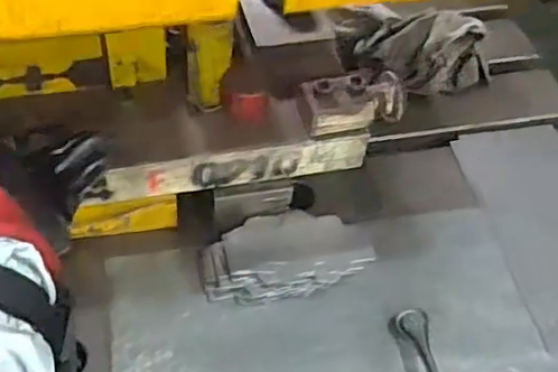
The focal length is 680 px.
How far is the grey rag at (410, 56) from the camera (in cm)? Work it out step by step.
Opposite edges: (337, 45), (481, 54)
Physical span ~ 17.7 cm
Span in pixels = sqrt((481 - 337)**2 + (54 - 45)**2) = 144 px
Depth = focal length * physical span / span in pixels = 680 * 17.7 / 144 = 83.6 cm
